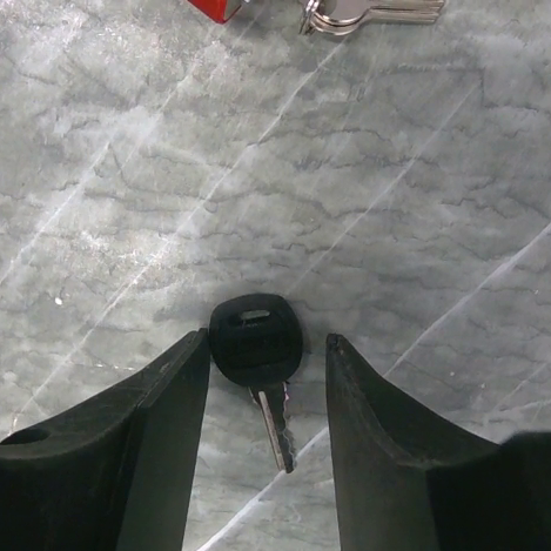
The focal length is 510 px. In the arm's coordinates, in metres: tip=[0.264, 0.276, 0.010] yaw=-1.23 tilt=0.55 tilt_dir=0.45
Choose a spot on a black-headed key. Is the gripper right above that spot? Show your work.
Black-headed key: pixel (255, 329)
Going straight down, the gripper lands at: (264, 343)
Gap right in the image ≈ -0.002 m
Gap up in the image ≈ 0.006 m
Image right, in the arm's axes = (cos(yaw), sin(yaw)) = (cos(-1.23), sin(-1.23)) = (0.334, -0.942)
Image up, in the arm's axes = (-sin(yaw), cos(yaw)) = (0.942, 0.334)
Move = gap right × image right + gap up × image up = -0.002 × (0.334, -0.942) + 0.006 × (0.942, 0.334) = (0.005, 0.004) m
New position = tip + move = (0.264, 0.276) + (0.005, 0.004) = (0.269, 0.280) m
Distance to move = √(0.005² + 0.004²) = 0.006 m
Lined up (within 0.02 m)? 0.006 < 0.02, so yes
